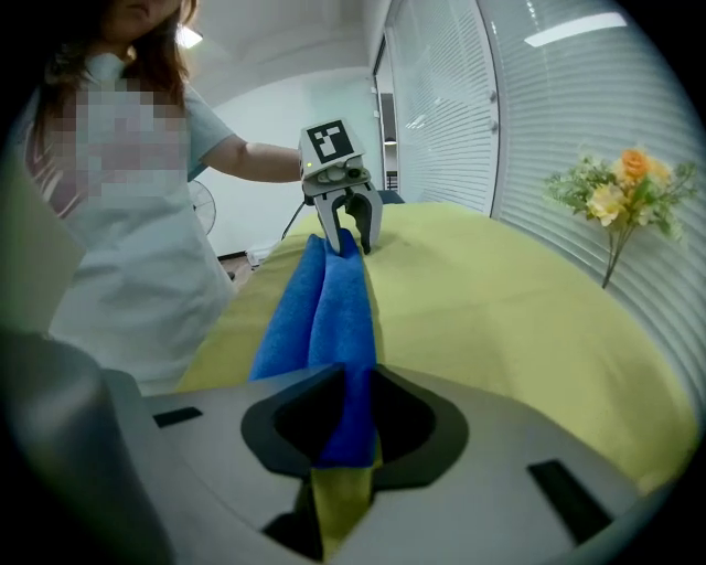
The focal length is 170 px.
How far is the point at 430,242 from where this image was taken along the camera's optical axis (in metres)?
0.283

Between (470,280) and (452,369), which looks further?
(470,280)

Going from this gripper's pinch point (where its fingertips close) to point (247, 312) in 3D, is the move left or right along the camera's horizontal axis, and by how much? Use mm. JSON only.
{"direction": "left", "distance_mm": 119}

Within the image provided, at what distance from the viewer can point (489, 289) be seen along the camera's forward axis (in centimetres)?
16.4

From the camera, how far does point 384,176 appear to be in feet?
6.611

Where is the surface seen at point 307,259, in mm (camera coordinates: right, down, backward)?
(-66, -30, -221)

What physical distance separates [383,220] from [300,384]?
0.432 metres

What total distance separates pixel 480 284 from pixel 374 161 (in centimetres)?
236.8

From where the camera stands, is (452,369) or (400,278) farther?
(400,278)

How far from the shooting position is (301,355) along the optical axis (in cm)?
12.5

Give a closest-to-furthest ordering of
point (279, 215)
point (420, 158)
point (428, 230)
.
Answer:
point (428, 230)
point (420, 158)
point (279, 215)

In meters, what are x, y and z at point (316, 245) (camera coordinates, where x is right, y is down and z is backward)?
(-0.064, -0.059, -0.261)

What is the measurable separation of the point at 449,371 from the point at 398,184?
61.94 inches

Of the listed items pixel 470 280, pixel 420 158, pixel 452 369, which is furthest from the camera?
pixel 420 158

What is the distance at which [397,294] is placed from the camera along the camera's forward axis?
6.96 inches

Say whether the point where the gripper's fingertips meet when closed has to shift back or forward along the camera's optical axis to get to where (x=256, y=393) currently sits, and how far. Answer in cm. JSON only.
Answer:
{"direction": "back", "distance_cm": 4.9}

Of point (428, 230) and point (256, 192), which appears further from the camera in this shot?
point (256, 192)

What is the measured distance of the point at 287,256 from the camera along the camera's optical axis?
0.962ft

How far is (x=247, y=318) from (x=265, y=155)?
0.328 meters

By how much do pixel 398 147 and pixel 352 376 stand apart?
1619 millimetres

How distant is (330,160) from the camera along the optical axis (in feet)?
0.632

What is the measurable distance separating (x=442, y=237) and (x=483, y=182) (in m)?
0.358

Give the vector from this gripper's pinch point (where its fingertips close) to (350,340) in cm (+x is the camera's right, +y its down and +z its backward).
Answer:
(0.3, -0.7, -2.1)

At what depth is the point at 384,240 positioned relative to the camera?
12.15 inches

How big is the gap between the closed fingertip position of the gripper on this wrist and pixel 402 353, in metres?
0.044

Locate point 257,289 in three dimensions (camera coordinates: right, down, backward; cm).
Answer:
(-13.7, 1.1, -21.2)

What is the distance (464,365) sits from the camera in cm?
10.1
